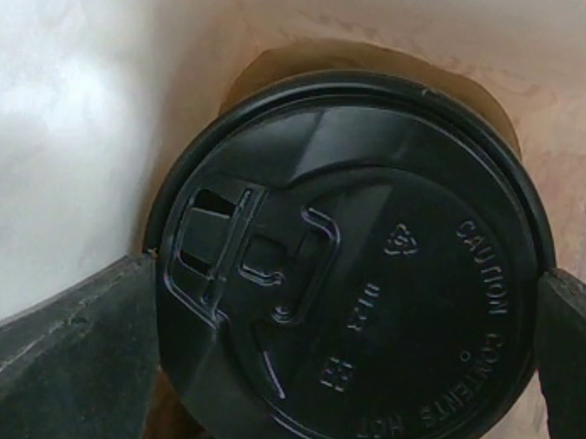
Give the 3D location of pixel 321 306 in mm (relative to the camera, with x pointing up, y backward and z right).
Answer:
(-17, -144, 6)

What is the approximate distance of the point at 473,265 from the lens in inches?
5.51

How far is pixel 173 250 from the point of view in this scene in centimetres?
14.3

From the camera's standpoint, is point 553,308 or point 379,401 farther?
point 379,401

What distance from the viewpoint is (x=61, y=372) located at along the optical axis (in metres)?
0.106

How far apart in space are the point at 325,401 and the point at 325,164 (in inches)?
1.86

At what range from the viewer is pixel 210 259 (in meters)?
0.143

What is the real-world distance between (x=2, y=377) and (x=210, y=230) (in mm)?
57

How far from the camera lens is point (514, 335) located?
140 mm

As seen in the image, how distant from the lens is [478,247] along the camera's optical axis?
14.0 centimetres

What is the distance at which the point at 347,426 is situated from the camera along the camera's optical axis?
14.8 cm

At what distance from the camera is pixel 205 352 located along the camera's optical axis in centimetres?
14.4

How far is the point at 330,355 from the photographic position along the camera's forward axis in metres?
0.145

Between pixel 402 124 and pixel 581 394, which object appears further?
pixel 402 124

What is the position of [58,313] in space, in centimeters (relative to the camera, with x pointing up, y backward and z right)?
(-1.4, -11.6, -3.5)

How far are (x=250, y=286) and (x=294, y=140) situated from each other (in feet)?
0.097

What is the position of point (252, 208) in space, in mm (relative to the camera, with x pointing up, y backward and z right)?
(2, -142, -7)

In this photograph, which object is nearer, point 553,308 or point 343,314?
point 553,308

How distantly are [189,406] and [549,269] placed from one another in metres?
0.075
